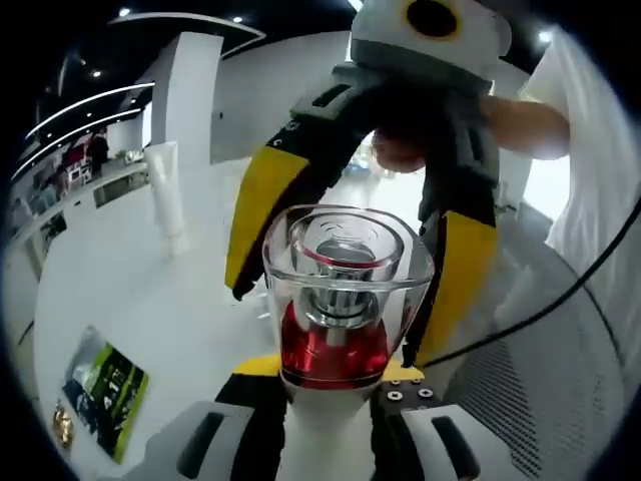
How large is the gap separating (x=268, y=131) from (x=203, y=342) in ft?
9.596

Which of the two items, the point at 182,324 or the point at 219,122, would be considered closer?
the point at 182,324

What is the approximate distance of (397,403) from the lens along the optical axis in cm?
6.4

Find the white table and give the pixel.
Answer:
(131, 291)

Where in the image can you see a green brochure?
(101,385)

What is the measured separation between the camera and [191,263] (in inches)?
11.02

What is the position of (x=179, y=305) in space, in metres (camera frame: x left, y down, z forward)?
(0.188, 0.054, 0.211)

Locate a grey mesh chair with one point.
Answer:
(521, 400)

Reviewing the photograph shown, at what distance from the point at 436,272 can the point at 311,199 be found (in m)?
0.055

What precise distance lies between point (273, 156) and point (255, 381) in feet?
0.293

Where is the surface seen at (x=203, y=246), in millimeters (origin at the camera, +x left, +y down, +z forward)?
(221, -27, 322)

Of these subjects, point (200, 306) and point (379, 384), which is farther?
point (200, 306)

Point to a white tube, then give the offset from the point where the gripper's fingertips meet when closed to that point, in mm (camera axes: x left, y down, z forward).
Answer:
(165,196), offset (239, -145, 107)

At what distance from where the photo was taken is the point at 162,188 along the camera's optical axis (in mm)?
222

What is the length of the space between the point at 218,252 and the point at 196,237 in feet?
0.263

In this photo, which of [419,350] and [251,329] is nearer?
[419,350]

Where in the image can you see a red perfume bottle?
[335,301]

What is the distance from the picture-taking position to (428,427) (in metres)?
0.046

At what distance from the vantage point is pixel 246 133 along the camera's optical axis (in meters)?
2.451

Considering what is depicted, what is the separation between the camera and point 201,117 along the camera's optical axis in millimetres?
1777

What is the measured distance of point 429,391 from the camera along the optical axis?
0.069 m

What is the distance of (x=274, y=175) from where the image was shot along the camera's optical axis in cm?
6.3
